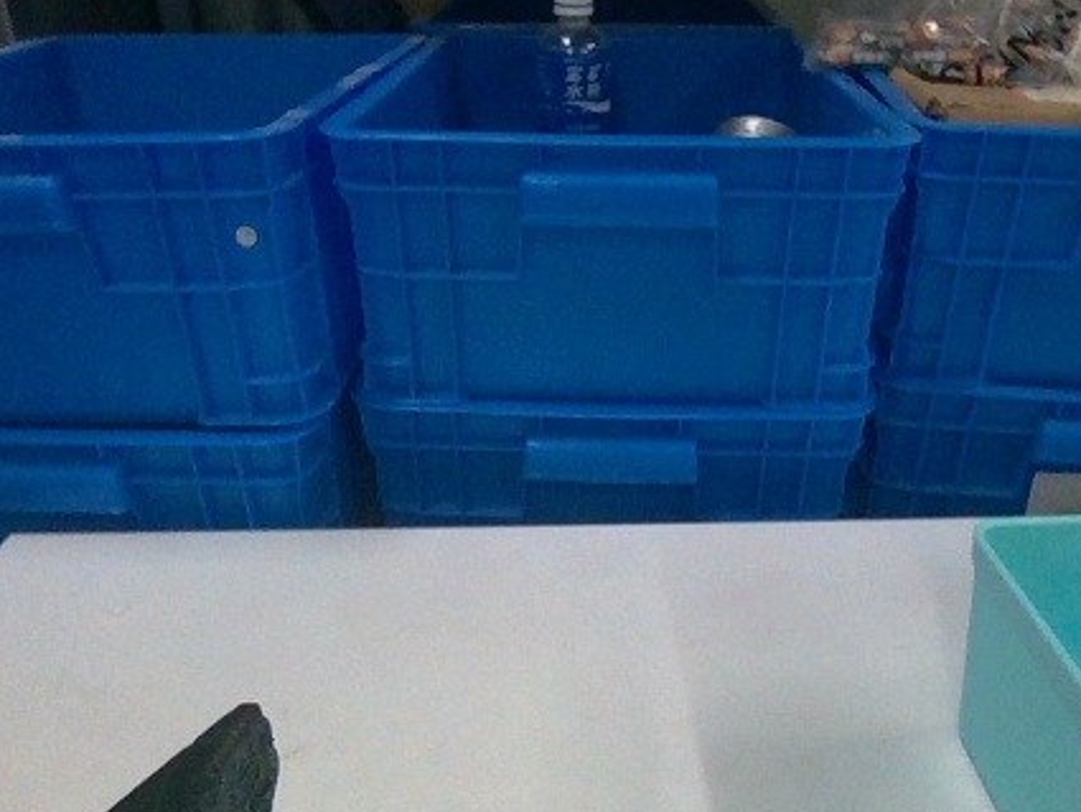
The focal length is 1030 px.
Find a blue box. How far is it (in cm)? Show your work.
Position in the image: (672, 263)
Edges: (351, 212), (885, 219)
Size in pixels = √((885 - 351)² + (219 - 212)²) = 534 px
Real size ≈ 28.8 cm
Depth = focal length · real size / size in pixels = 1030 · 28.8 / 534 = 55.6 cm
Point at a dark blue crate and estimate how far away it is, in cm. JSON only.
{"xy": [1067, 258], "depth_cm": 60.1}
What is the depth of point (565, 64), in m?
0.809
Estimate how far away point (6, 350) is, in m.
0.550
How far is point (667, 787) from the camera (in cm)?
42.3
